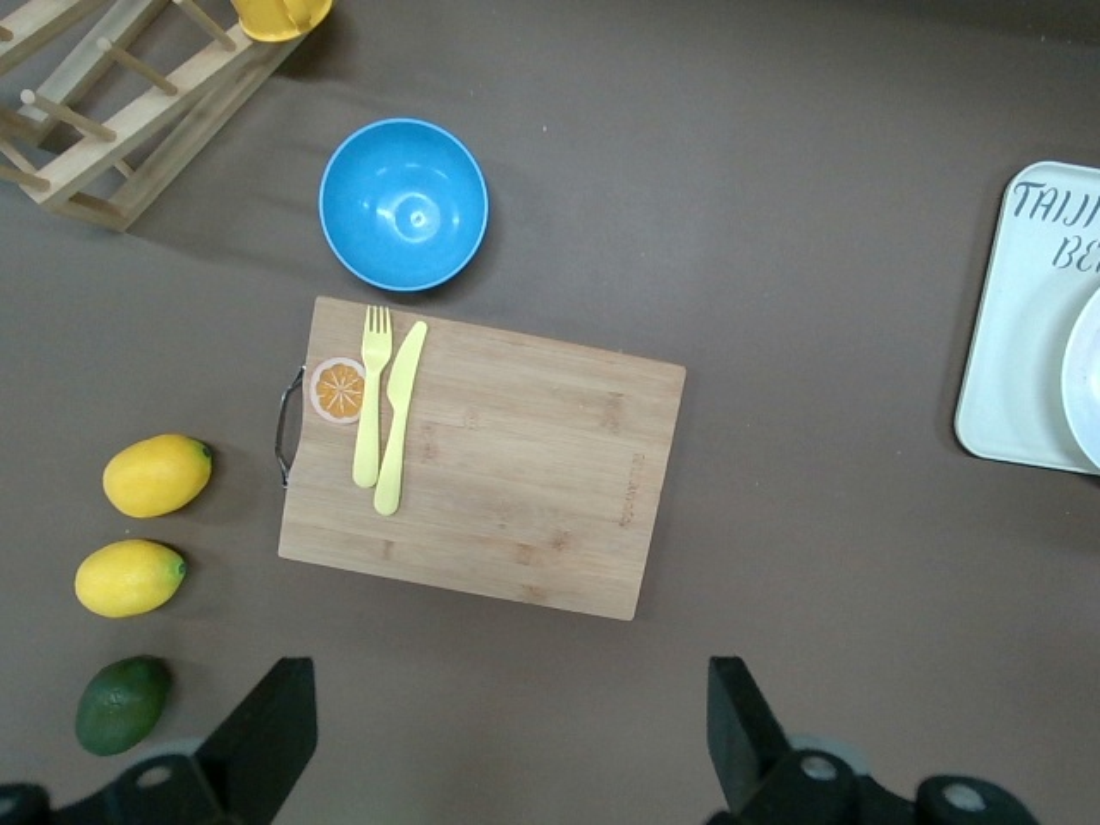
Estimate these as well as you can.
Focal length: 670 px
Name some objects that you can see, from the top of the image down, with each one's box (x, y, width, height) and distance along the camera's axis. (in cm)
- wooden mug rack: [0, 0, 304, 232]; 49.0 cm
- blue bowl: [318, 119, 170, 173]; 56.8 cm
- white tray: [956, 162, 144, 312]; 59.3 cm
- wooden cutting board: [278, 297, 408, 322]; 59.4 cm
- yellow fork: [352, 306, 40, 182]; 57.6 cm
- yellow knife: [375, 321, 53, 195]; 57.9 cm
- orange slice: [309, 358, 55, 67]; 58.1 cm
- yellow lemon: [103, 435, 110, 82]; 55.0 cm
- yellow lemon: [74, 540, 112, 79]; 56.2 cm
- green avocado: [76, 655, 96, 101]; 57.0 cm

